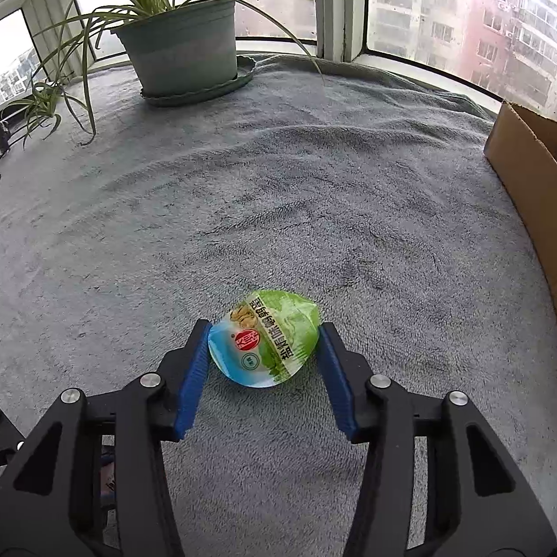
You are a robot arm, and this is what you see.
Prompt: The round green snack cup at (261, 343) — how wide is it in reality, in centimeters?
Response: 4.8 cm

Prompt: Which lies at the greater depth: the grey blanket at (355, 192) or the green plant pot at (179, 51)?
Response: the green plant pot

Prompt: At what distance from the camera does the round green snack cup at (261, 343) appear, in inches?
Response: 4.2 in

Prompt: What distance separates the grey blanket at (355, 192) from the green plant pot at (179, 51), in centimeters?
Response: 22.4 cm

